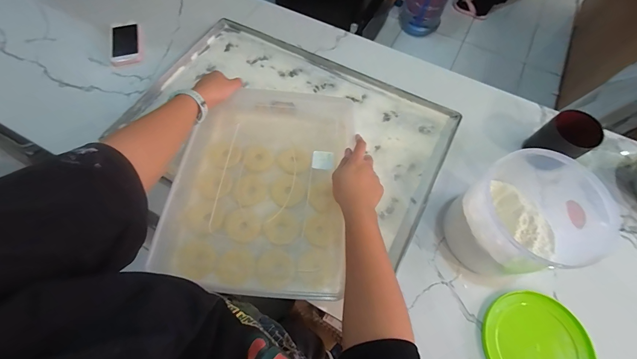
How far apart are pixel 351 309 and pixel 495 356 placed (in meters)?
0.279

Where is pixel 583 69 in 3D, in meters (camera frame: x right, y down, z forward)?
(1.440, -0.597, 1.561)

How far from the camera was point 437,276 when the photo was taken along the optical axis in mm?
485

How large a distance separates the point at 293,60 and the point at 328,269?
49.1cm

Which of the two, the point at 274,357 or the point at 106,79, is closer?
the point at 274,357

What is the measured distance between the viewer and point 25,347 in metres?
0.173

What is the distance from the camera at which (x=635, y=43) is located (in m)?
1.304

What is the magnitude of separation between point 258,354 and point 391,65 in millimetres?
643

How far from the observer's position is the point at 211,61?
0.686 metres

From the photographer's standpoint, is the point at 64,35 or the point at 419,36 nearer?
the point at 64,35

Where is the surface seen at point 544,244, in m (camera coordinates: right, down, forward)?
(0.346, 0.100, 0.441)

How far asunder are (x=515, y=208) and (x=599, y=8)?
75.13 inches

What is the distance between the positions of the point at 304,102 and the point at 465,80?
375mm

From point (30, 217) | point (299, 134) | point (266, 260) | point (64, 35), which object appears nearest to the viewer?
point (30, 217)

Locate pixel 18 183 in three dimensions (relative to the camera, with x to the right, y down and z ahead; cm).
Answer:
(-27.3, 0.4, 26.1)

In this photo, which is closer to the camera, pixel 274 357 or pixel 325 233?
pixel 274 357

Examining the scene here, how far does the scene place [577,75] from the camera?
5.219 ft

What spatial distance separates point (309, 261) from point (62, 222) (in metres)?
0.304

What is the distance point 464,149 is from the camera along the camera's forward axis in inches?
23.66

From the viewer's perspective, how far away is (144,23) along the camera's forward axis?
722 millimetres

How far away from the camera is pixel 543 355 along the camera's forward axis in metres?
0.435

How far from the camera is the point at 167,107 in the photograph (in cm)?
43.2

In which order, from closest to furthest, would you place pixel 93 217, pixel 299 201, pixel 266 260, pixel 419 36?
pixel 93 217 < pixel 266 260 < pixel 299 201 < pixel 419 36
